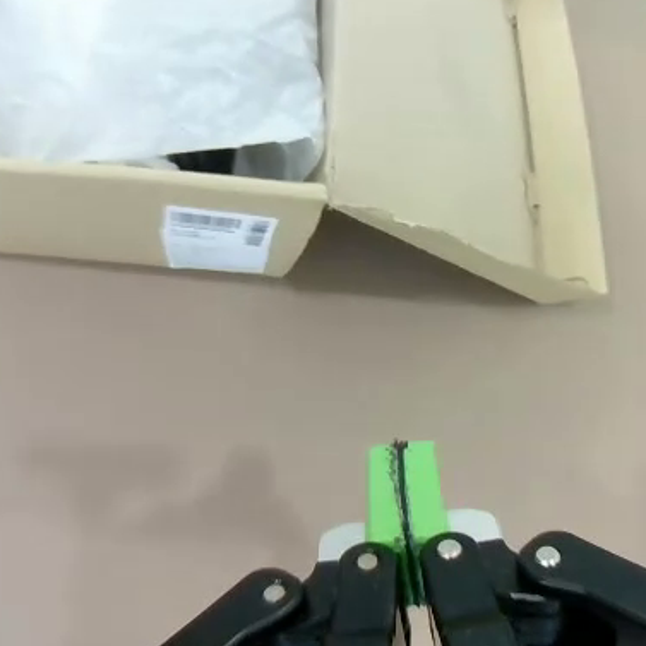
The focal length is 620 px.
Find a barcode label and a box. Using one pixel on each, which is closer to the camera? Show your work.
Barcode label: pixel (204, 240), depth ~ 28.8 cm
Box: pixel (458, 151), depth ~ 34.9 cm
Comparison: 28.8 < 34.9
Closer to the camera: barcode label
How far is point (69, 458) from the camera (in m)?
0.301
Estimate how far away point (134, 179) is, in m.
0.231
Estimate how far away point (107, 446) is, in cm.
30.9
